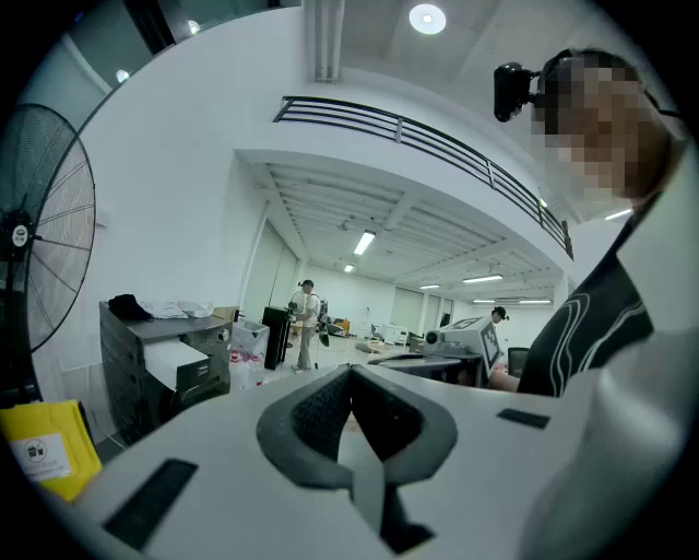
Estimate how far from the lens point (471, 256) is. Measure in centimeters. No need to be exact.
317 centimeters.

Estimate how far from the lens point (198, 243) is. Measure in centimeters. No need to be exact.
127 centimeters.

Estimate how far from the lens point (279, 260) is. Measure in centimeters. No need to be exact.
416 centimeters.

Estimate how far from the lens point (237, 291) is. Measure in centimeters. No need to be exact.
226 centimeters.

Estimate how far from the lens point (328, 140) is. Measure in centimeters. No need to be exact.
141 centimeters.

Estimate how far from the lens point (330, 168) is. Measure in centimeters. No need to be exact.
158 centimeters.

